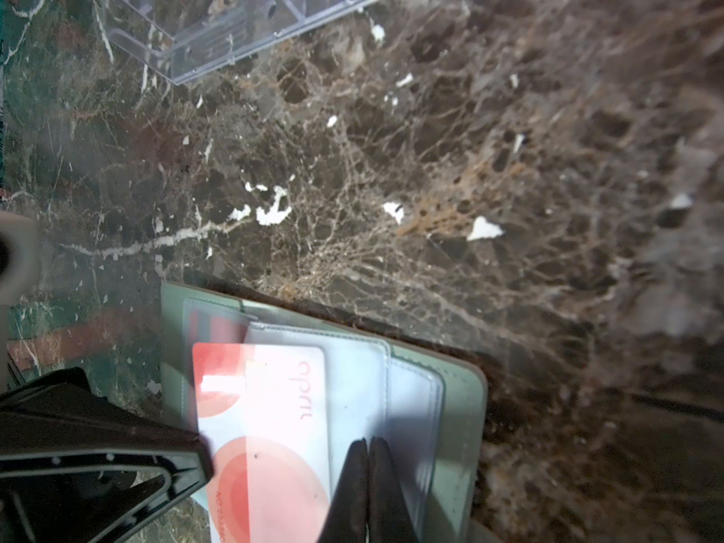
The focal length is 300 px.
Query: Can you see whether the spot at 709,271 or the spot at 255,66 is farther from the camera?
Result: The more distant is the spot at 255,66.
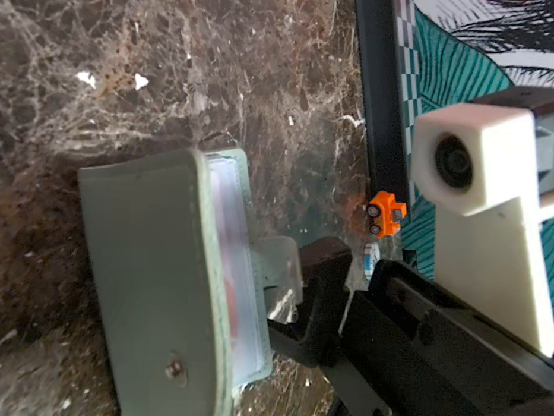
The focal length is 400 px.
Query: Can you see whether the spot at 37,198 or the spot at 155,68 is farther from the camera?
Result: The more distant is the spot at 155,68.
